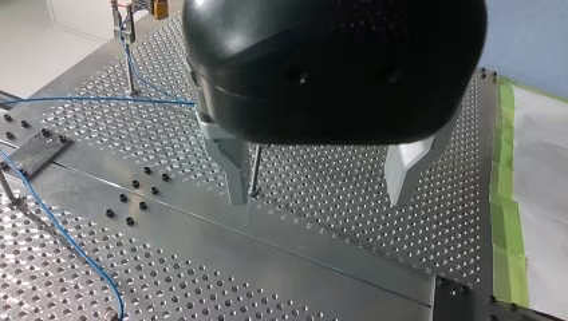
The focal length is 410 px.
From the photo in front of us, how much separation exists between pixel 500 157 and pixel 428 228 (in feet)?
0.89

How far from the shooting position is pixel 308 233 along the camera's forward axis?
23.23 inches

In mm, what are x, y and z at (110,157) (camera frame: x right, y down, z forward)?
(-271, -19, 626)

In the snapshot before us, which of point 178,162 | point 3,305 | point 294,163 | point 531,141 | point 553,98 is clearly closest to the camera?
point 3,305

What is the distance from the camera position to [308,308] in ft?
1.68

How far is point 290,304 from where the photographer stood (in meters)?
0.51

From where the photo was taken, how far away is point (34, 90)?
5.497 ft

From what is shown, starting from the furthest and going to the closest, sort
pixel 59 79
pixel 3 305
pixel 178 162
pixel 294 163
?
pixel 59 79 → pixel 294 163 → pixel 178 162 → pixel 3 305

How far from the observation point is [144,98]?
0.73m

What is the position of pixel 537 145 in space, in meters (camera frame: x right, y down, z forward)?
(0.512, -0.050, 0.837)

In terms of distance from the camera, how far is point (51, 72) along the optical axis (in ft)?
5.79

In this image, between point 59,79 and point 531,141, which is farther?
point 531,141

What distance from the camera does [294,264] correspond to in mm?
551

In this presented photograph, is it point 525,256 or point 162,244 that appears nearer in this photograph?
point 162,244

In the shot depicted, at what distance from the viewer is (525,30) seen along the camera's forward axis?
94.1 cm

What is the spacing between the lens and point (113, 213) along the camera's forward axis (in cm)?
55.9

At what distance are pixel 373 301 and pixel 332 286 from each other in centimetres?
5.5

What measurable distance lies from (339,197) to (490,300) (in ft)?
0.83

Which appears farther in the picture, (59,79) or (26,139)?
(59,79)

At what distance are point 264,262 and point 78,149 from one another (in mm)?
339

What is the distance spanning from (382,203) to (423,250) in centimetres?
9.6

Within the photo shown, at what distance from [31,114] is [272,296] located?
0.49m

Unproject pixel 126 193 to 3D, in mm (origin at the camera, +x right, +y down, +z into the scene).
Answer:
(-230, 34, 585)
